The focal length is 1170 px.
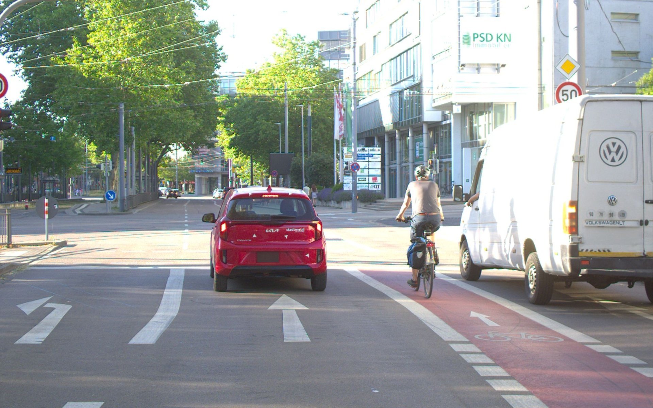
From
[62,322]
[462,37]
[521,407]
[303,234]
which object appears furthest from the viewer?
[462,37]

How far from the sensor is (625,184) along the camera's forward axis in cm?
1372

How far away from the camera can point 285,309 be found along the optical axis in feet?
47.1

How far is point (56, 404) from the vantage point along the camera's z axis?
8.15 m

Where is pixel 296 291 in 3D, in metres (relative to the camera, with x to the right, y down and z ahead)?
(-0.40, 1.30, 16.54)

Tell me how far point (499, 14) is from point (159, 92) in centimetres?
2328

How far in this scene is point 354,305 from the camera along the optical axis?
1495cm

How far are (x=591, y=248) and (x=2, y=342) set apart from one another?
676 centimetres

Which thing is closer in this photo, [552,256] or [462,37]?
[552,256]

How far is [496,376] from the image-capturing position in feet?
30.7

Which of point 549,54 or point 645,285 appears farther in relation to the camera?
point 549,54

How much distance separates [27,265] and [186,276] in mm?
3602

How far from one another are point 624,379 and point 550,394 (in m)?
1.06

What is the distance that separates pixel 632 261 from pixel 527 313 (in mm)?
1440

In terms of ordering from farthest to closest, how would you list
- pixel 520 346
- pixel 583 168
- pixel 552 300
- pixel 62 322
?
pixel 552 300 > pixel 583 168 > pixel 62 322 > pixel 520 346

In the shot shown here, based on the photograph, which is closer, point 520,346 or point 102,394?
point 102,394

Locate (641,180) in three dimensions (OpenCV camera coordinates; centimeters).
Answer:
(374, -22, 1376)

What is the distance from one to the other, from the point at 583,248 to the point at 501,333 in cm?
206

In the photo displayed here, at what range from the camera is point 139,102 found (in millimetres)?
73975

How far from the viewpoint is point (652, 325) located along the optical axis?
13.4m

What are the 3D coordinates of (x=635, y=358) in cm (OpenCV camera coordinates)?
(286, 145, 1071)

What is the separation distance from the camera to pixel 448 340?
11.6 meters

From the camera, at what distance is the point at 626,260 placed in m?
13.7
